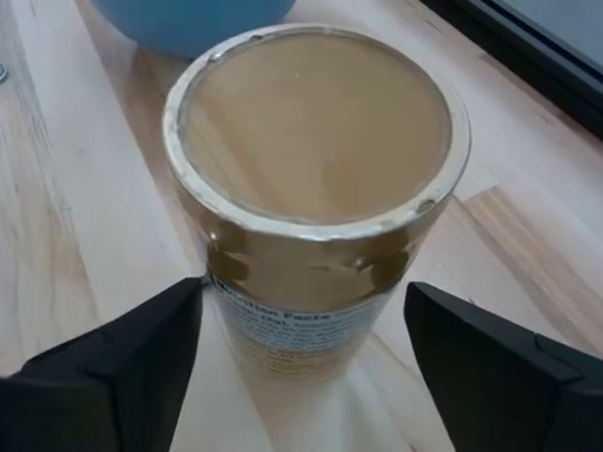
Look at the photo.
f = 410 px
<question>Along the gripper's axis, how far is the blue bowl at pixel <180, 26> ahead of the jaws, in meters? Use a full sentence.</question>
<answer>The blue bowl at pixel <180, 26> lies ahead of the gripper tips, along the gripper axis, by 0.141m.</answer>
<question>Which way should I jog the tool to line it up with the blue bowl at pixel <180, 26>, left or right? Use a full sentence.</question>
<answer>To reach the blue bowl at pixel <180, 26>, the hand has to go left.</answer>
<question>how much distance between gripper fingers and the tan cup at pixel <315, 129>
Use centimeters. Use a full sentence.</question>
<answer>From the fingertips, the distance to the tan cup at pixel <315, 129> comes to 4.4cm.</answer>
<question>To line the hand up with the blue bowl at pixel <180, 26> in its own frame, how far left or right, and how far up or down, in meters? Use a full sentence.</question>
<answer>The in-plane displacement from the gripper axis to the blue bowl at pixel <180, 26> amounts to 0.057m left and 0.079m up.</answer>
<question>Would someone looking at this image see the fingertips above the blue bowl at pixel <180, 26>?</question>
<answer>No.</answer>
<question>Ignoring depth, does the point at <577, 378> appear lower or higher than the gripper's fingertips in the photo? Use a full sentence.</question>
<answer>The point at <577, 378> is lower in the photo.</answer>
